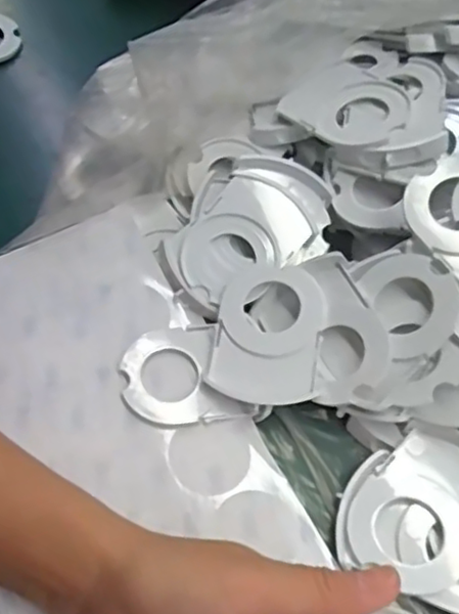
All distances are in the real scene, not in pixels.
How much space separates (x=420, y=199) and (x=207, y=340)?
132 millimetres

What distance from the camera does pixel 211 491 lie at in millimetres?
319

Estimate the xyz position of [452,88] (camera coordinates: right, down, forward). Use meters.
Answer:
(0.125, -0.123, 0.387)

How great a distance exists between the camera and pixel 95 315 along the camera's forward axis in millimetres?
355

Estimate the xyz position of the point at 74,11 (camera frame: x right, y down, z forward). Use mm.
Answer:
(-116, -220, 482)

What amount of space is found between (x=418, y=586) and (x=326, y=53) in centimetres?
30.8

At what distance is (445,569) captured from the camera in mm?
299

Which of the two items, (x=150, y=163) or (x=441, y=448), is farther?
(x=150, y=163)

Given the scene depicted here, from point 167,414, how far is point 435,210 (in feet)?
0.564

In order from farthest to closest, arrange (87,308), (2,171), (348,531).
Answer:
(2,171), (87,308), (348,531)

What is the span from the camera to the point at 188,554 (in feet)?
0.796

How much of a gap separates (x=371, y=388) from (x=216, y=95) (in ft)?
0.680

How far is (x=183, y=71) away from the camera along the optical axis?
0.387m

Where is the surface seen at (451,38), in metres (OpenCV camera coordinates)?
(0.126, -0.154, 0.393)

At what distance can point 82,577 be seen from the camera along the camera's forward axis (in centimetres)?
24.6

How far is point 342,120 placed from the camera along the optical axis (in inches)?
15.60

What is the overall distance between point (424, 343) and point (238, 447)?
104 mm

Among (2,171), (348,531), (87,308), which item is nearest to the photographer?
(348,531)

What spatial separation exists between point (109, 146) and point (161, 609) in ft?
0.862

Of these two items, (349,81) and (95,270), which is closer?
(95,270)

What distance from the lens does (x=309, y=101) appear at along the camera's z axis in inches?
15.93

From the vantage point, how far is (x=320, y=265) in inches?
14.17
